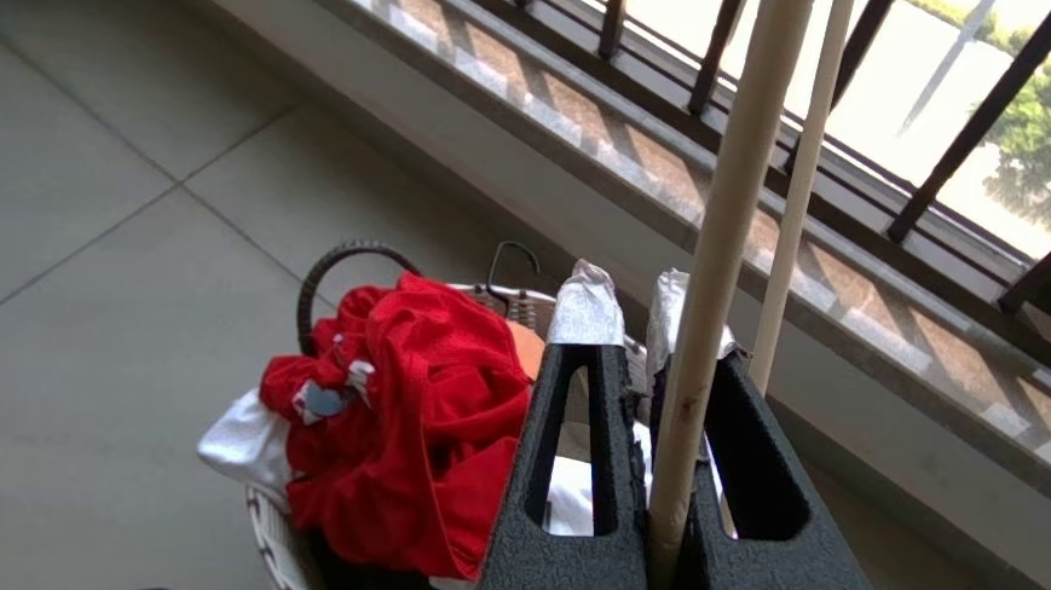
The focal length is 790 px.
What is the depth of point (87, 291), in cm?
105.2
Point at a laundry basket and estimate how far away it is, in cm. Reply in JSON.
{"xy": [523, 306], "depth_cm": 72.8}
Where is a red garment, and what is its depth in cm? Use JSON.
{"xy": [399, 463], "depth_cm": 53.7}
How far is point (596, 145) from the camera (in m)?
0.912
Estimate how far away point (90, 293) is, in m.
1.052
